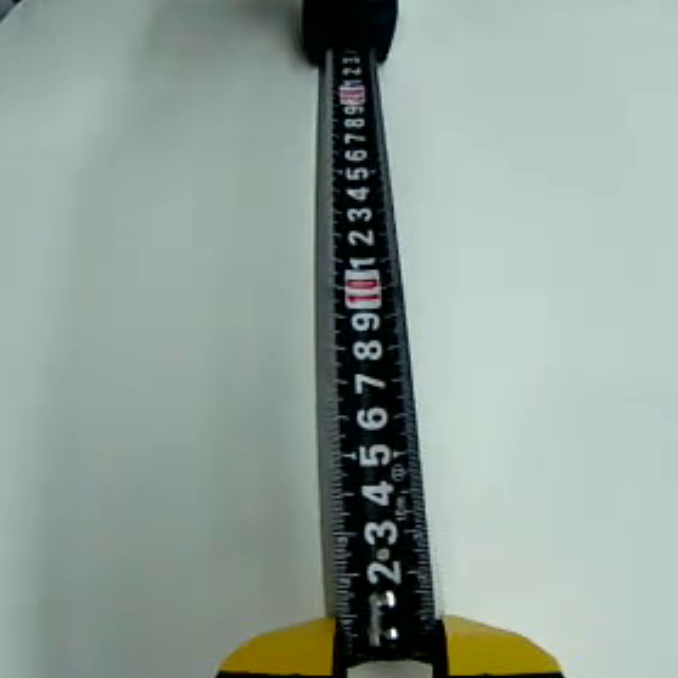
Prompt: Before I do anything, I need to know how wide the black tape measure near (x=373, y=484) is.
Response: About 2.2 centimetres.

